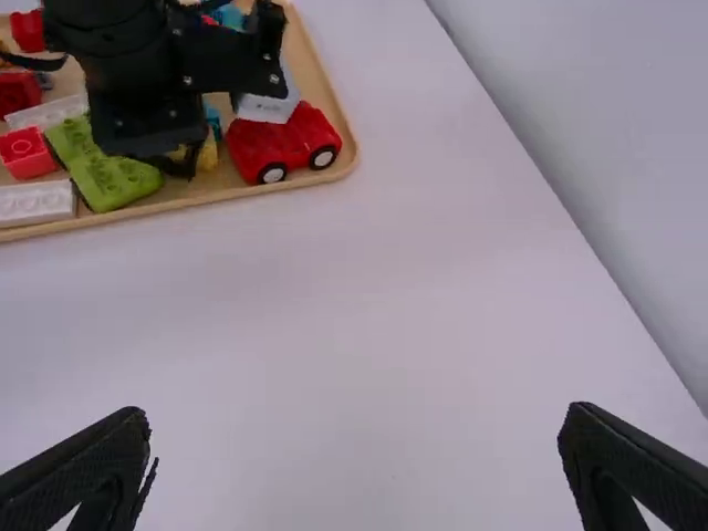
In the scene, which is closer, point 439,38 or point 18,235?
point 18,235

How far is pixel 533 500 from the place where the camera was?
0.935 ft

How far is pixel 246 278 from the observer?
33.5cm

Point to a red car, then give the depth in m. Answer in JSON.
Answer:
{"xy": [283, 144], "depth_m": 0.364}

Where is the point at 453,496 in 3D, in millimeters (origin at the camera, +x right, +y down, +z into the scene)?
(63, 146, 280)

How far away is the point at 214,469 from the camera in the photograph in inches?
10.60

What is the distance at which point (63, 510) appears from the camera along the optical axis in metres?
0.069

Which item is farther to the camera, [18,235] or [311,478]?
[18,235]

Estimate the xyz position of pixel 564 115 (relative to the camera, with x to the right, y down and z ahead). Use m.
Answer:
(0.205, -0.152, 0.423)

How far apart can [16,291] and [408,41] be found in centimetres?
46.6

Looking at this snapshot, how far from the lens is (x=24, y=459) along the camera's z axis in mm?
259

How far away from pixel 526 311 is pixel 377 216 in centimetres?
14.7

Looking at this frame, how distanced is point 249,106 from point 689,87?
318 mm

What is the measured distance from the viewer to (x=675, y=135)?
331 mm

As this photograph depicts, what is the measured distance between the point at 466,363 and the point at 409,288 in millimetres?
72

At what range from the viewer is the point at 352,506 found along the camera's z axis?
27.0 cm

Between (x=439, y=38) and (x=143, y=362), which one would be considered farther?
(x=439, y=38)

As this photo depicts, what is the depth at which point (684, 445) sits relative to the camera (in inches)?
12.53
